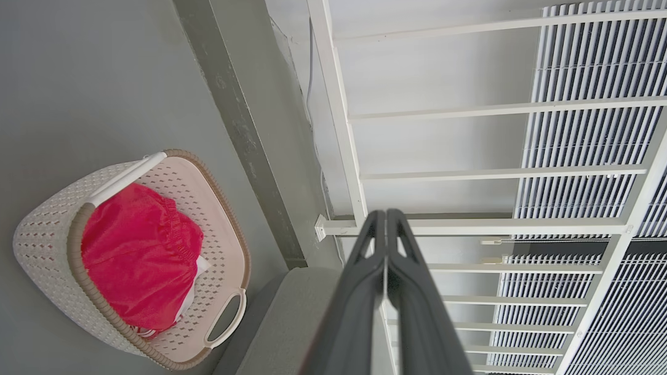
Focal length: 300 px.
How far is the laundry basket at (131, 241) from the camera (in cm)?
40.7
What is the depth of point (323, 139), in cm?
107.9
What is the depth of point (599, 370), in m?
1.39
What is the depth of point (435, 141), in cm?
104.1
